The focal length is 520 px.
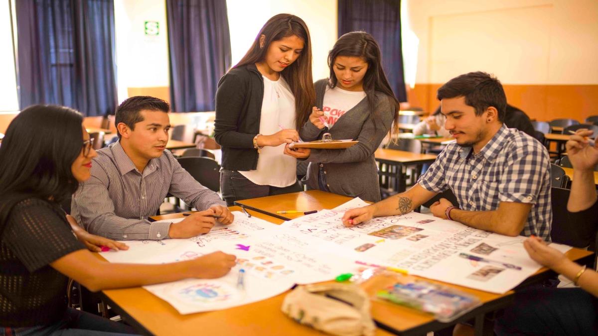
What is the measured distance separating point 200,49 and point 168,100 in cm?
92

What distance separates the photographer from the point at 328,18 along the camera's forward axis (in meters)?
9.17

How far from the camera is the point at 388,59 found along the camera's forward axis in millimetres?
10109

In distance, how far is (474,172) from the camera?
1.99m

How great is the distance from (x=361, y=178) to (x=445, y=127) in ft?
2.30

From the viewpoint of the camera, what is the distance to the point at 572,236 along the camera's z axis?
2.04 metres

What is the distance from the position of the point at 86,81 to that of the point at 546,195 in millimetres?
6432

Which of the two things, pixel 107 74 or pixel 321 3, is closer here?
pixel 107 74

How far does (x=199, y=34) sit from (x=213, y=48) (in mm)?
285

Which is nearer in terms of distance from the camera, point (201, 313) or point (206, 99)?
point (201, 313)

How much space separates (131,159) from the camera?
6.75ft

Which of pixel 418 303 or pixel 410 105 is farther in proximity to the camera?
pixel 410 105

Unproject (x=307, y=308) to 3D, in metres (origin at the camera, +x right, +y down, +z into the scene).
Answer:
(0.02, 0.31, 1.14)

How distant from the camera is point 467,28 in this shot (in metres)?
9.52

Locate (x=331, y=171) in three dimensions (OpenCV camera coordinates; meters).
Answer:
(0.16, 0.02, 2.59)

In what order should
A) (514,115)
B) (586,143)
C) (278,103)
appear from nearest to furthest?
(586,143) < (278,103) < (514,115)

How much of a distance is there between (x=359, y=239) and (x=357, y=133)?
885 mm

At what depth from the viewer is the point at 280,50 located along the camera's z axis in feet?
7.70

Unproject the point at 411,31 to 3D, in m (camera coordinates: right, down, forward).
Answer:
(2.25, -2.74, 10.37)

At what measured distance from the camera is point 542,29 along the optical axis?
8.53 m

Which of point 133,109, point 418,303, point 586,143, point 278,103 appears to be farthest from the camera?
point 278,103

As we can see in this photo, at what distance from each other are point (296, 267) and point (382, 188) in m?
3.90

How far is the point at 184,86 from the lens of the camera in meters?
7.71
